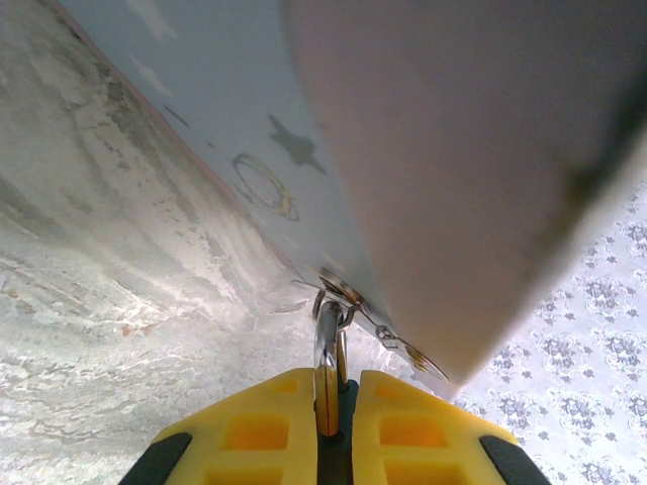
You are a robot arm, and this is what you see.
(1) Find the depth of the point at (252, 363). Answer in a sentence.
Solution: From the lens, the point at (252, 363) is about 19.4 cm away.
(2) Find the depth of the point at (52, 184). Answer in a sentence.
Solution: From the lens, the point at (52, 184) is about 7.8 cm away.
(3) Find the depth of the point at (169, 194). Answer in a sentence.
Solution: From the lens, the point at (169, 194) is about 10.0 cm away.
